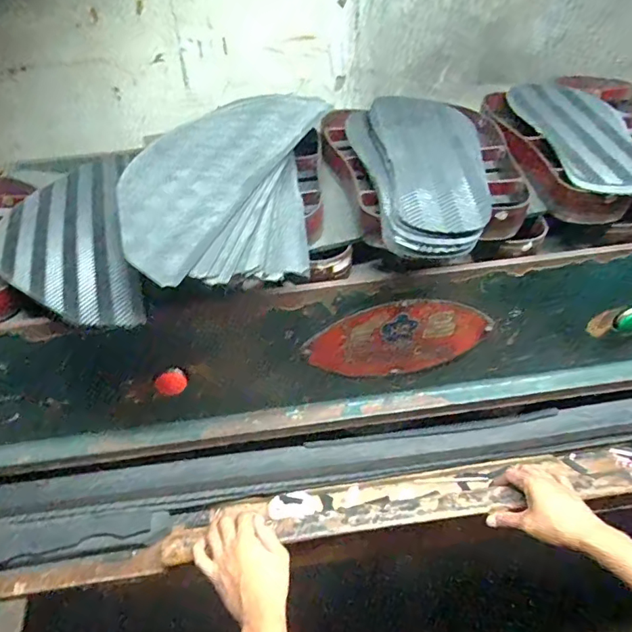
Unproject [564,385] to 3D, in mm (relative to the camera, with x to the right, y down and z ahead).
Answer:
(345, 99, 710)

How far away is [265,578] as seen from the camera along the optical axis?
1.864 feet

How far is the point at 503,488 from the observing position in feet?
2.226

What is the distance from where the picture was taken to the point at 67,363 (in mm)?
592

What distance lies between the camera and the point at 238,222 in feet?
1.606

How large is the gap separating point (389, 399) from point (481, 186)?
303 mm

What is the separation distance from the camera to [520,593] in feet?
4.268

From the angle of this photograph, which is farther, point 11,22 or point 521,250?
point 11,22

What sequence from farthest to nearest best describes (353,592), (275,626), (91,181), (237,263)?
1. (353,592)
2. (91,181)
3. (275,626)
4. (237,263)

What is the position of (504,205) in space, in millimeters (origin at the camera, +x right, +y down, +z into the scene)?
(221, -128, 617)

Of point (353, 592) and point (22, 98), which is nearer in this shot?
point (353, 592)

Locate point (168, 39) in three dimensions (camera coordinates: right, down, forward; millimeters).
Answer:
(-424, -779, 1474)

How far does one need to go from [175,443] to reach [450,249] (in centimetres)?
43.2

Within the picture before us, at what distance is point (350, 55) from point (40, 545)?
1523mm

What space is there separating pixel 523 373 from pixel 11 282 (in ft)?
2.144

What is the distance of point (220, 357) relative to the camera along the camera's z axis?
62.1cm

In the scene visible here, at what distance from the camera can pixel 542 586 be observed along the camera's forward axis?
129.1 centimetres

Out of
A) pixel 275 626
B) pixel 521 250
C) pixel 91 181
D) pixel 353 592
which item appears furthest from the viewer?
pixel 353 592

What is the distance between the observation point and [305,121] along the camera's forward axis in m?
0.644

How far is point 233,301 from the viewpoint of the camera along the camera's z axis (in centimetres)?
56.0

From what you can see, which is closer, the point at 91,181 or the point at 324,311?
the point at 324,311

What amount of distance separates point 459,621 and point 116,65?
1.834 m

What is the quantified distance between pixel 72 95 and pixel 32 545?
4.390 feet
